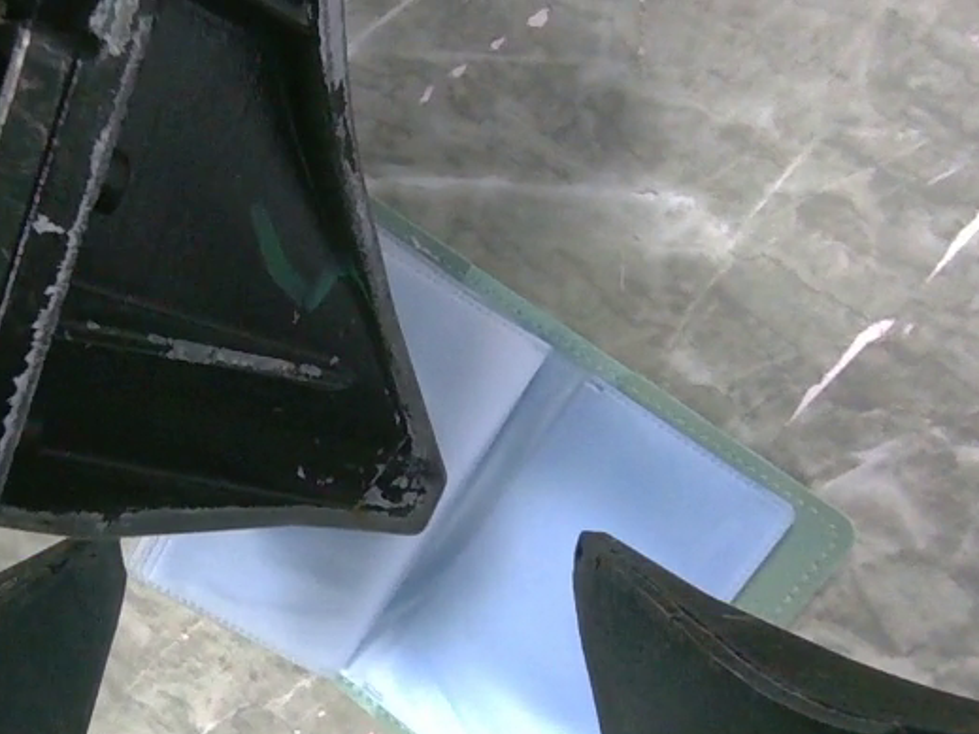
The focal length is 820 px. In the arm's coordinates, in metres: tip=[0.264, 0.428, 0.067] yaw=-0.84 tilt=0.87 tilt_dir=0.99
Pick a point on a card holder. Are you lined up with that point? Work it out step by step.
Card holder: pixel (429, 617)
Spot straight below the gripper: (416, 514)
Error right in the image ~ 0.005 m
Error up in the image ~ -0.022 m
Image right, in the arm's axes = (cos(yaw), sin(yaw)) = (cos(-0.84), sin(-0.84)) = (0.667, -0.745)
Image up, in the arm's axes = (-sin(yaw), cos(yaw)) = (0.745, 0.667)
Move = error right * image right + error up * image up = 0.005 * (0.667, -0.745) + (-0.022) * (0.745, 0.667) = (-0.013, -0.018) m
New position = tip + move = (0.264, 0.428) + (-0.013, -0.018) = (0.251, 0.410) m
Length of the move = sqrt((-0.013)**2 + (-0.018)**2) = 0.022 m
Lined up (within 0.02 m)? 0.022 >= 0.02, so no
